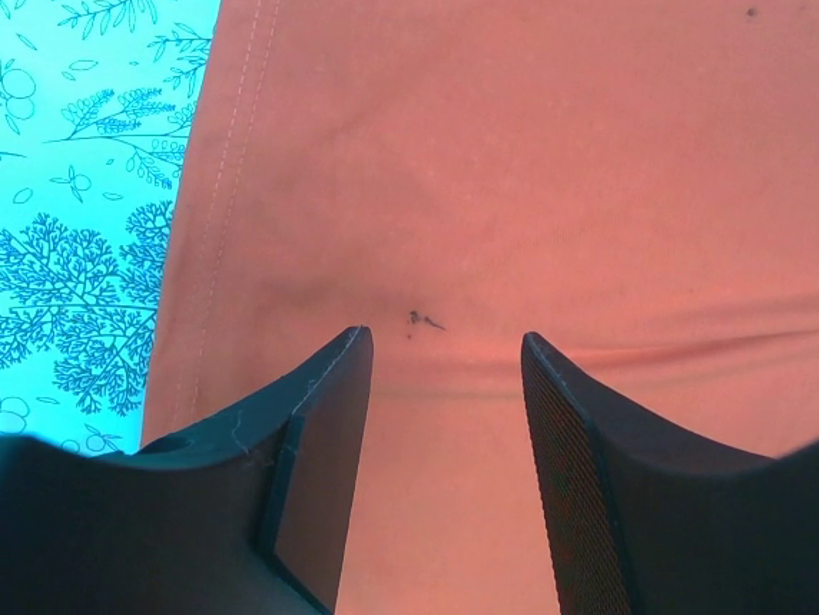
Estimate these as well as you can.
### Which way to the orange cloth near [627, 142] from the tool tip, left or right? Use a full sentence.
With the gripper as reference, the orange cloth near [627, 142] sits to the right.

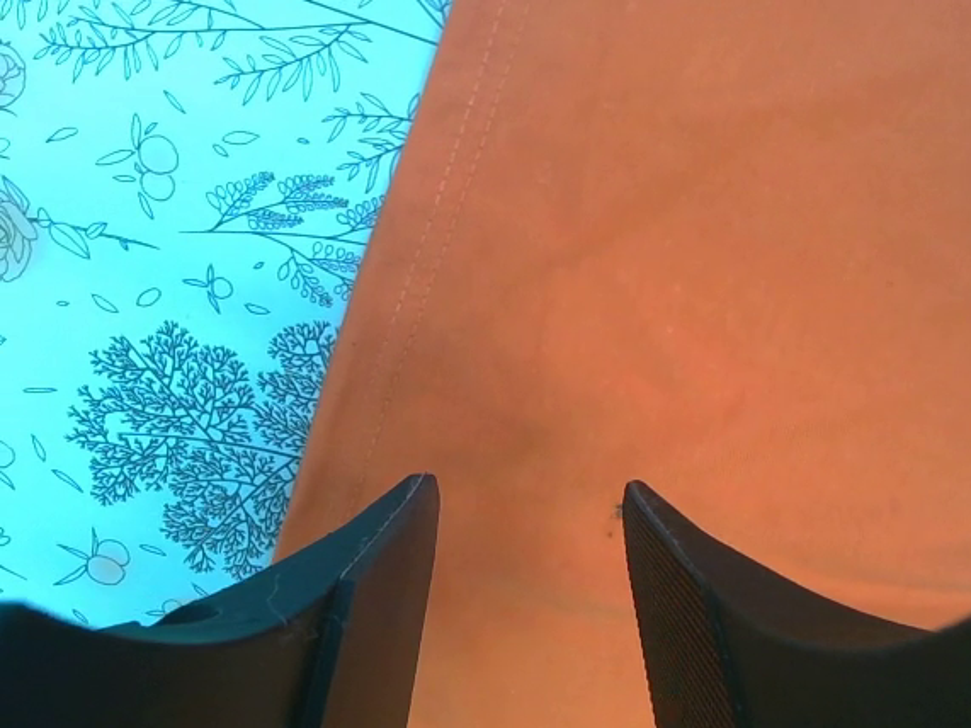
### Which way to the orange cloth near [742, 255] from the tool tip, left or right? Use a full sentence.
With the gripper as reference, the orange cloth near [742, 255] sits to the right.

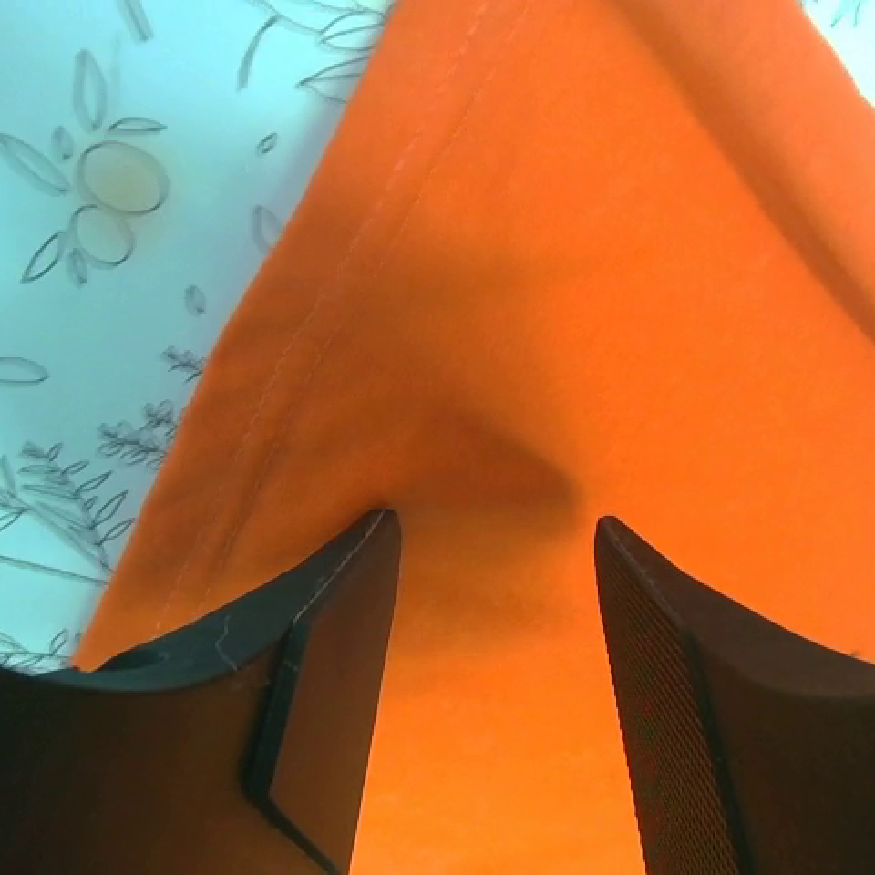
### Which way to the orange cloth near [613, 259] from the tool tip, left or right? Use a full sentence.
With the gripper as reference, the orange cloth near [613, 259] sits to the right.

